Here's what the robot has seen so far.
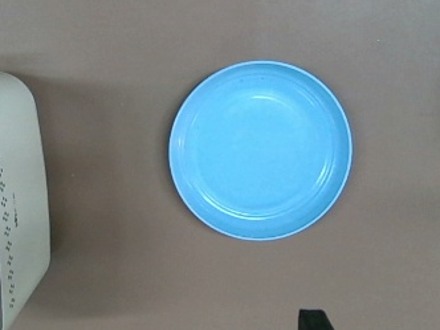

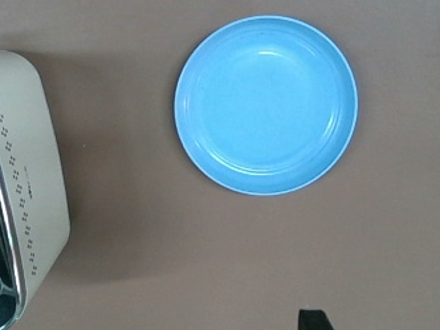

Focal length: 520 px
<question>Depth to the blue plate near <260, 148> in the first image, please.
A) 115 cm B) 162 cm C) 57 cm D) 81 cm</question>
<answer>C</answer>
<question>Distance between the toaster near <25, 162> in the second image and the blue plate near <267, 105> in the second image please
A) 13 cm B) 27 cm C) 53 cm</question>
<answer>B</answer>
